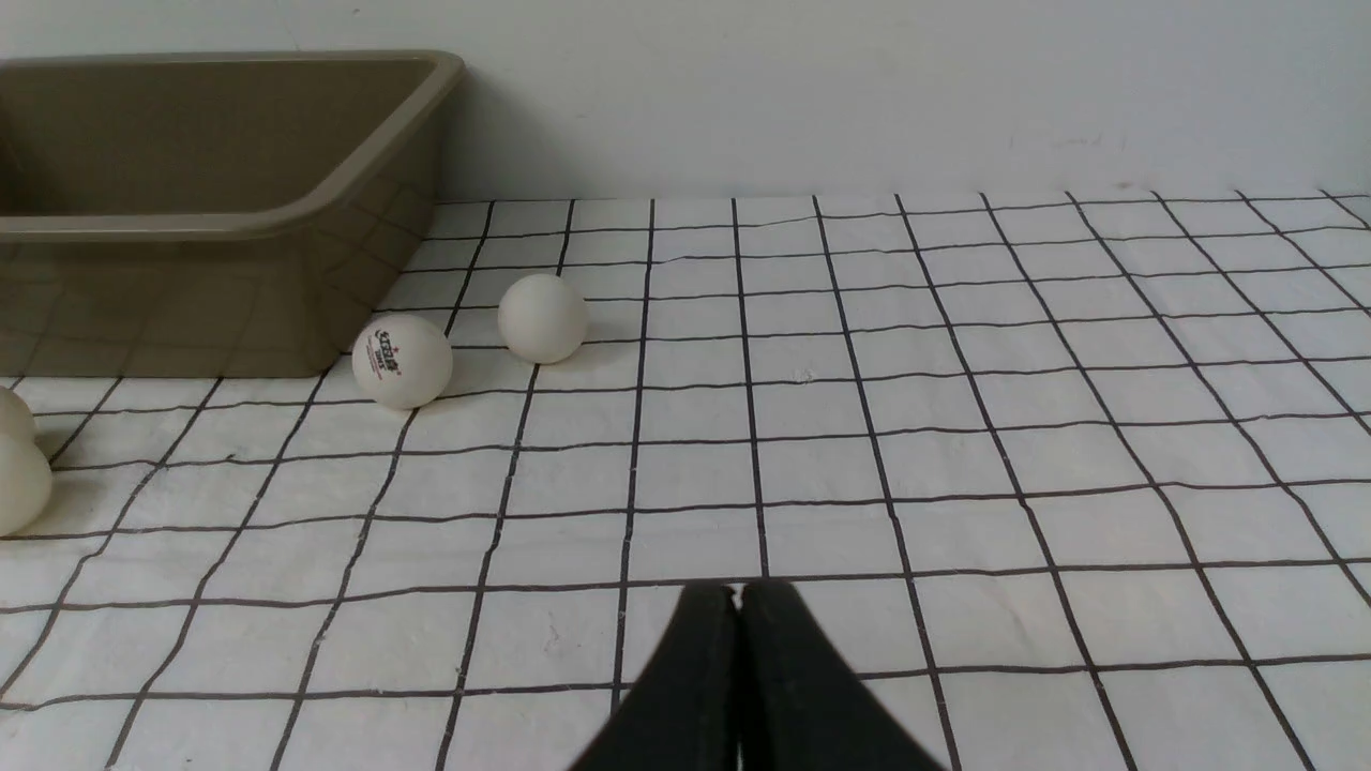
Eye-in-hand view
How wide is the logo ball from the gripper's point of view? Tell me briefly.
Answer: Just about 1.6 in.
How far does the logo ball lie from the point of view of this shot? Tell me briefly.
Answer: Maybe 15.7 in.
